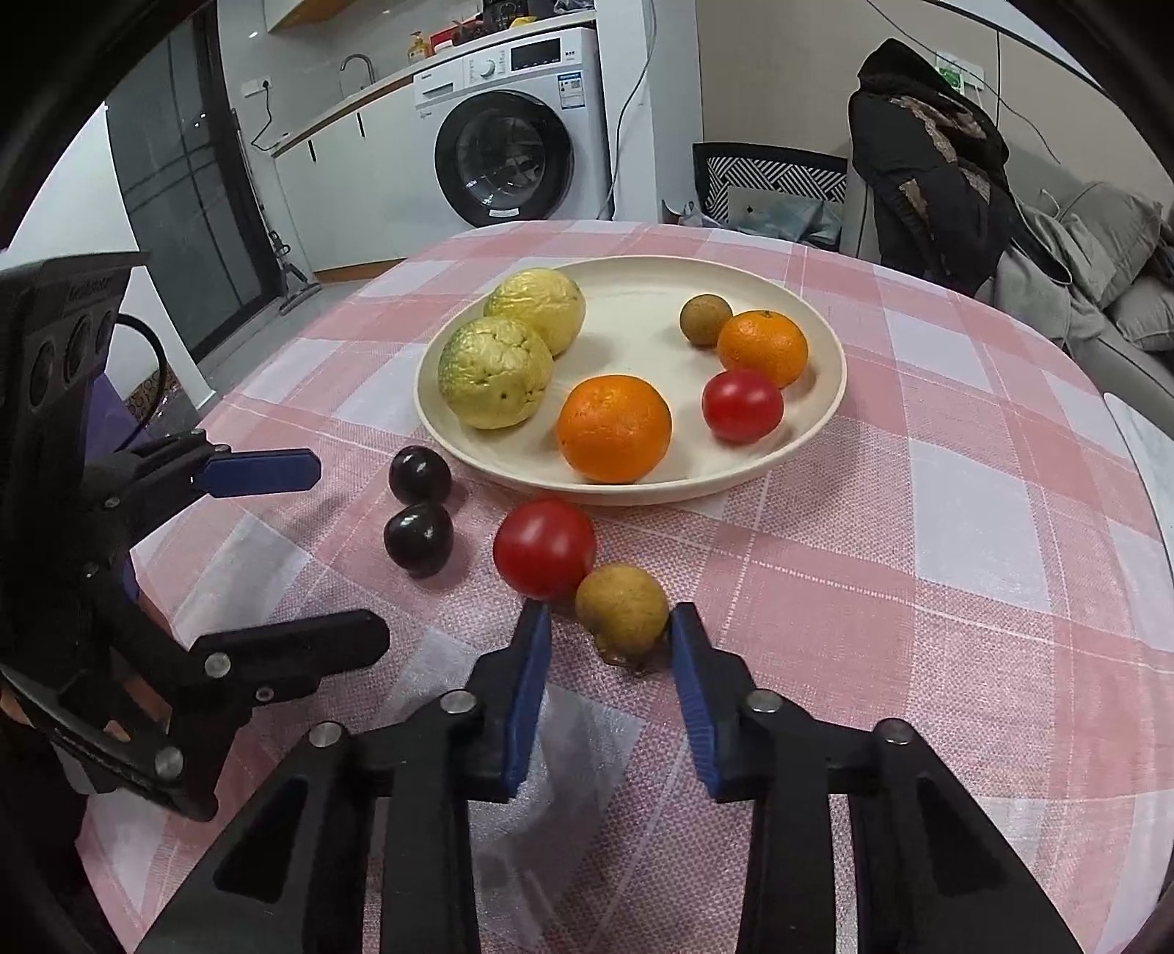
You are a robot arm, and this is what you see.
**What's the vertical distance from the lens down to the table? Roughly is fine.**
The camera is at 13 cm.

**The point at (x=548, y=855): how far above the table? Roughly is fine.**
Its height is 0 cm.

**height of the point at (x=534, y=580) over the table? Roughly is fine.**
Its height is 2 cm.

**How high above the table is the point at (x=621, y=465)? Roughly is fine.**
Its height is 2 cm.

